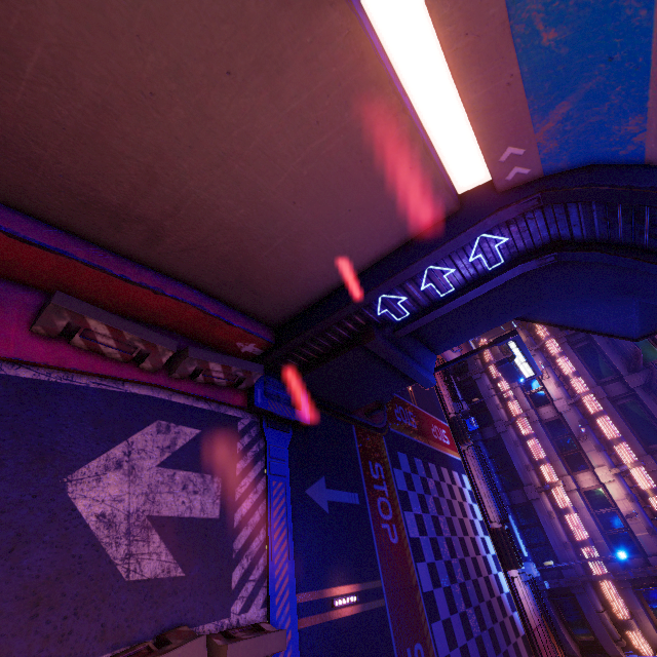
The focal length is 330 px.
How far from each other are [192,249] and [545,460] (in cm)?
2711

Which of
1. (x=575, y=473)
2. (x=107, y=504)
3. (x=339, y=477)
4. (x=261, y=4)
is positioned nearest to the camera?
(x=261, y=4)

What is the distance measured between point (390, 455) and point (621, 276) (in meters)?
11.3

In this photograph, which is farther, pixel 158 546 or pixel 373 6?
pixel 158 546

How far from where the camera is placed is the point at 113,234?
6766 mm

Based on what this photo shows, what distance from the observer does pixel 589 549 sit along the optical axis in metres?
20.4

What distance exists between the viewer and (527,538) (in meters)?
23.6

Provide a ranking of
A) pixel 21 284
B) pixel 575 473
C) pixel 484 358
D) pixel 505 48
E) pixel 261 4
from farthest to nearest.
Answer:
pixel 484 358, pixel 575 473, pixel 21 284, pixel 505 48, pixel 261 4

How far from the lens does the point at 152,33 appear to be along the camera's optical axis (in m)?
4.39

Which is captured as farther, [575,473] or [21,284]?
[575,473]

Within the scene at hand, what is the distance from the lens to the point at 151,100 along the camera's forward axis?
500 centimetres

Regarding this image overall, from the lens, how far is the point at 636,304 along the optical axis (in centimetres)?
1078

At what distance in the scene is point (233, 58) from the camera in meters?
4.80

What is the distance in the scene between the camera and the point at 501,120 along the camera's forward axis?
5895mm

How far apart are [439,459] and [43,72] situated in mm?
22701

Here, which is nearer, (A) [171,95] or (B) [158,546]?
(A) [171,95]

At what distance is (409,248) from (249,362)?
5.38 metres

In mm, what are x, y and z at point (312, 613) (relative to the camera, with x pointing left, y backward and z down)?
(405, -8352, 7242)

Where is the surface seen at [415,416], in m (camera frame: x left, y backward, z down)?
(-5.50, -20.83, 5.57)

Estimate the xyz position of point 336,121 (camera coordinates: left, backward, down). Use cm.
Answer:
(-14, -588, -370)

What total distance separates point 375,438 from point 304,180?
1217cm

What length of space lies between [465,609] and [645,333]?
13.6 m

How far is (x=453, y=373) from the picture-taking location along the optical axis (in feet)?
105
